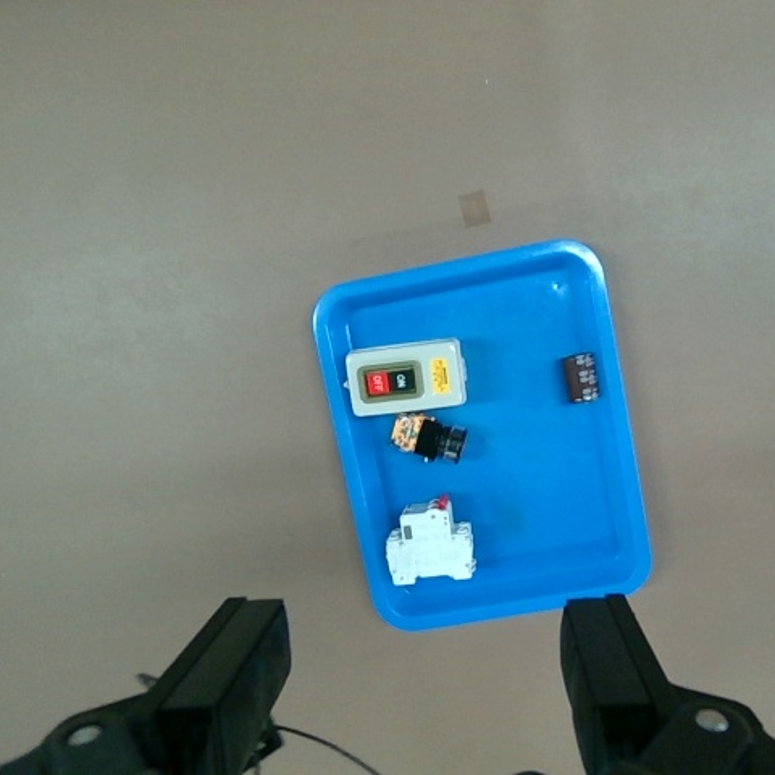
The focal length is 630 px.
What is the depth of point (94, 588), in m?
0.637
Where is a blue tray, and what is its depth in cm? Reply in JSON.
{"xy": [544, 485], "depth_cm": 60.0}
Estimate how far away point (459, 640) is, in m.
0.624
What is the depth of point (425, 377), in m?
0.539
